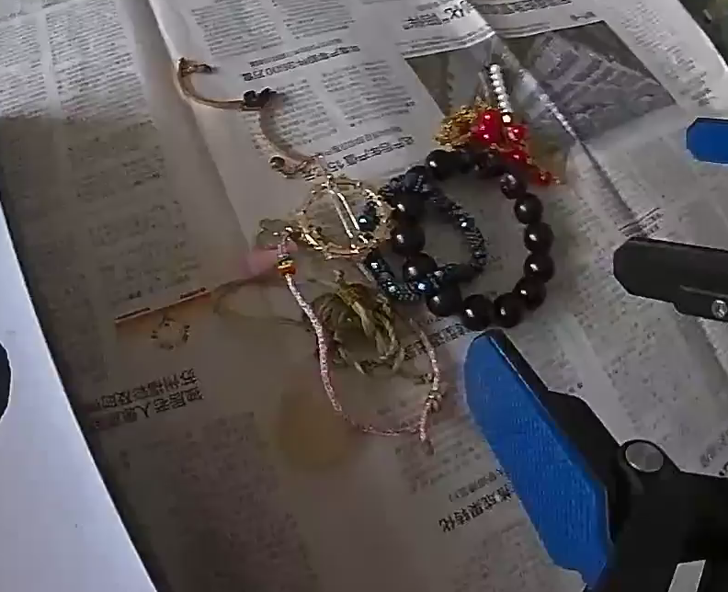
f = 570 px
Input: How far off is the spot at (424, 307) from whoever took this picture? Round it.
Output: 9 inches.
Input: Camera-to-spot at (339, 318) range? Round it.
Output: About 9 inches from the camera.
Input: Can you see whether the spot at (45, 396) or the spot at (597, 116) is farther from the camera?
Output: Probably the spot at (597, 116).
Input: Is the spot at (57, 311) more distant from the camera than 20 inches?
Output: no
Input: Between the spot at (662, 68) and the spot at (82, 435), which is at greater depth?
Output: It's the spot at (662, 68).
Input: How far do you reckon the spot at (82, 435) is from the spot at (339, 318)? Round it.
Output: They're about 4 inches apart.
